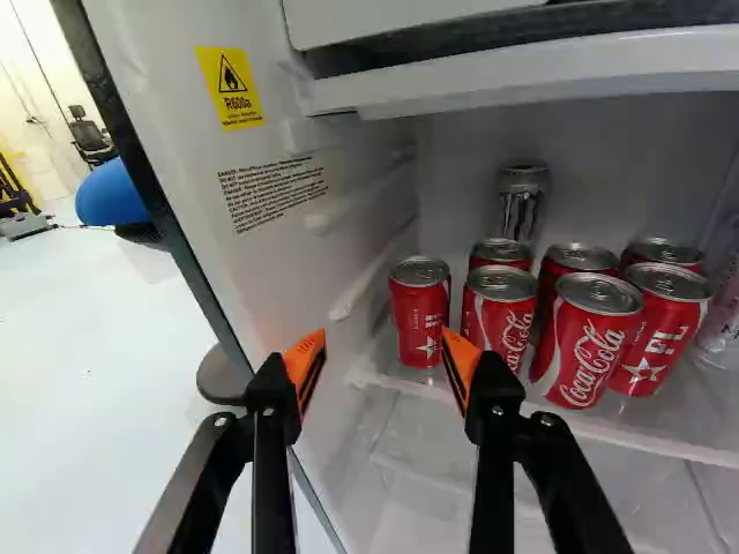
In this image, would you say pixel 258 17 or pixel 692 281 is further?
pixel 692 281

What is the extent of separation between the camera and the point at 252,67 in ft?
0.45

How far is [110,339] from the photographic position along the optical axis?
990mm

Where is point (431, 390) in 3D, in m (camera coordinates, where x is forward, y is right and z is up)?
(0.260, 0.047, -0.096)

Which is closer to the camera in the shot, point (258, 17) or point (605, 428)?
point (258, 17)

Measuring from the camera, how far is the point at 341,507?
317 mm

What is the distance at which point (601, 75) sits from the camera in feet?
0.39

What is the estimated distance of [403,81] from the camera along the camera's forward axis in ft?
0.48

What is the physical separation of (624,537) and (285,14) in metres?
0.25

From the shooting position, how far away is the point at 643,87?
13.1 centimetres

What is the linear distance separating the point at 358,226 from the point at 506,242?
15.1 cm

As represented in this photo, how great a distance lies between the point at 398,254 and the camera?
377mm

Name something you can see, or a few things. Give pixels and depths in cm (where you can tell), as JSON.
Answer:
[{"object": "fridge shelf", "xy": [624, 436], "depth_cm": 21.1}, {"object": "silver-and-black can", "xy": [523, 199], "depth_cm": 32.5}, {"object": "front-row can", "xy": [500, 315], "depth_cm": 20.6}, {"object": "clear bottle", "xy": [725, 313]}]

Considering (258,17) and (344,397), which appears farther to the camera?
(344,397)

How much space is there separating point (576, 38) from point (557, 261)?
6.47 inches

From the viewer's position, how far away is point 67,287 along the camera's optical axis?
1.42m

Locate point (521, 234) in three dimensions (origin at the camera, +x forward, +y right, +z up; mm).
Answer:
(346, 176, 68)

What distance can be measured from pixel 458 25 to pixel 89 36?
156 mm
